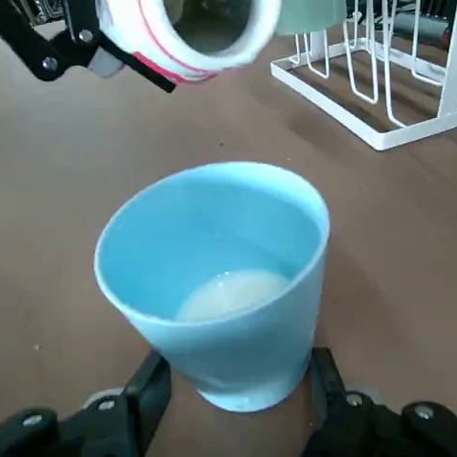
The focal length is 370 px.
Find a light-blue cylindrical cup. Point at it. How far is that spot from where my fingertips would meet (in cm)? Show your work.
Where the fingertips would meet: at (243, 359), depth ≈ 15.6 cm
Light-blue cylindrical cup: at (220, 275), depth ≈ 17.8 cm
Forward = object depth − fingertip depth = 17.8 − 15.6 = 2.2 cm
Right of the fingertips ≈ -1.2 cm
Down from the fingertips ≈ -3.3 cm
Distance = √(forward² + right² + down²) = √(2.2² + (-1.2)² + (-3.3)²) = 4.1 cm
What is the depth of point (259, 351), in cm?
11.3
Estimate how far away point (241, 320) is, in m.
0.10
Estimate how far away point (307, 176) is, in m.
0.28
